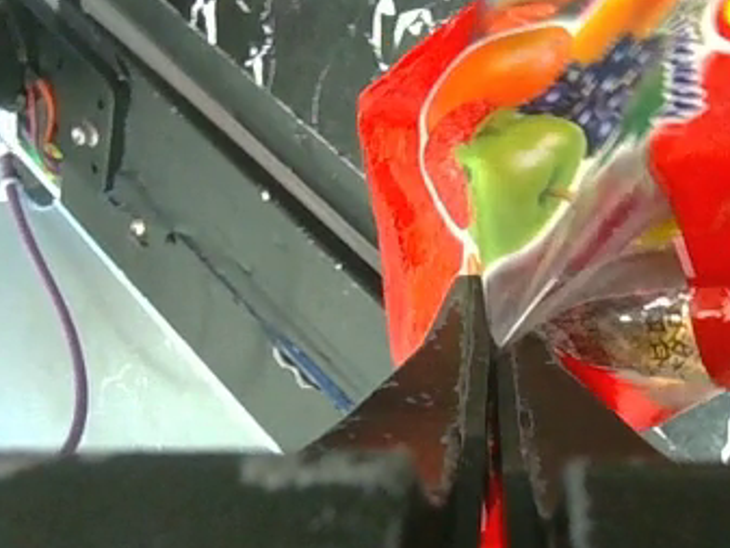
delta depth the surface at (61, 284) vs the surface at (345, 445)? Round it. Answer in a sentence.
The additional distance from the camera to the surface at (61, 284), beyond the surface at (345, 445), is 49 cm.
Report the depth value at the surface at (40, 94). Round it. Answer in a sentence.
The camera is separated from the surface at (40, 94) by 48 cm.
I need to know which is nearer the camera, the surface at (423, 408) or the surface at (280, 185). Answer in a sentence.
The nearer to the camera, of the surface at (423, 408) and the surface at (280, 185), is the surface at (423, 408).
For this image, determine the depth of the surface at (711, 401). Round it. Answer in a sentence.
In this image, the depth of the surface at (711, 401) is roughly 25 cm.
How far is the surface at (202, 319) from where the picture was taken? Round it. Tell me briefly.
The surface at (202, 319) is at a depth of 45 cm.
I want to know how far the surface at (202, 319) is from the surface at (711, 401). Round it. Answer in a sentence.
The surface at (711, 401) lies at a distance from the surface at (202, 319) of about 27 cm.
